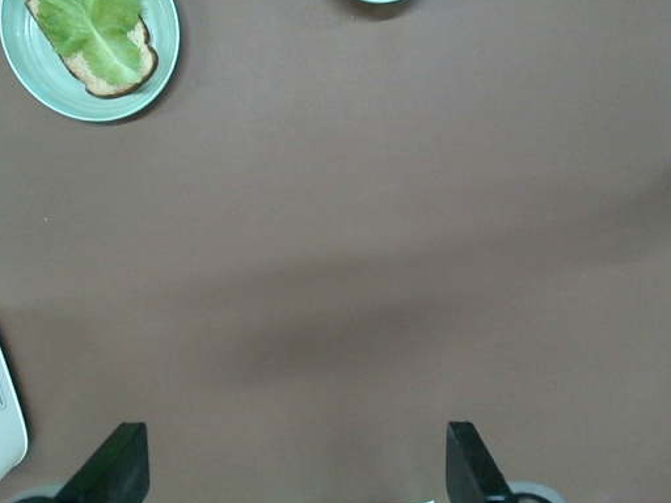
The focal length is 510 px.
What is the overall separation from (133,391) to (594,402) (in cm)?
62.8

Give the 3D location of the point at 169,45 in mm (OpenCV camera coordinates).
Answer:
(-190, -237, 572)

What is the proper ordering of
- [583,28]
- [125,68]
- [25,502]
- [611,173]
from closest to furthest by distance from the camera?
1. [25,502]
2. [125,68]
3. [583,28]
4. [611,173]

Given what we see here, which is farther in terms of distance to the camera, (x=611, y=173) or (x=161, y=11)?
(x=611, y=173)

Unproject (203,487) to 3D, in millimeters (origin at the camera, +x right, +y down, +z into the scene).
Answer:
(-185, 331, 713)

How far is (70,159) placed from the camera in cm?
60.8

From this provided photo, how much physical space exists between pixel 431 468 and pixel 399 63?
54.4cm

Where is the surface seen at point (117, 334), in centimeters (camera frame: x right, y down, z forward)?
(-28.5, 10.8, 65.9)

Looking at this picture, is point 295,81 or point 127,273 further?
point 127,273

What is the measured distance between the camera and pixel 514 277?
660 mm

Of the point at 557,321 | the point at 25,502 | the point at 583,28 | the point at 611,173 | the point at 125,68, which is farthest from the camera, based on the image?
the point at 557,321

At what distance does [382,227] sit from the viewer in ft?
2.098

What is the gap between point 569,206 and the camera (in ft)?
2.106

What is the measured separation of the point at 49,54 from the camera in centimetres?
57.2

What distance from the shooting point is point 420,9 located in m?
0.585

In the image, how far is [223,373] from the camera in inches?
26.62

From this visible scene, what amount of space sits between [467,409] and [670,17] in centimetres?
54.9

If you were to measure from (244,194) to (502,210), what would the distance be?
0.324m

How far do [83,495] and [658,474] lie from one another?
2.782ft

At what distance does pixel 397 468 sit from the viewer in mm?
715

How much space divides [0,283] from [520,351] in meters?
0.683

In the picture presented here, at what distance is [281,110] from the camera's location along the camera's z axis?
0.604 m

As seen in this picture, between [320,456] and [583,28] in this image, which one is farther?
[320,456]
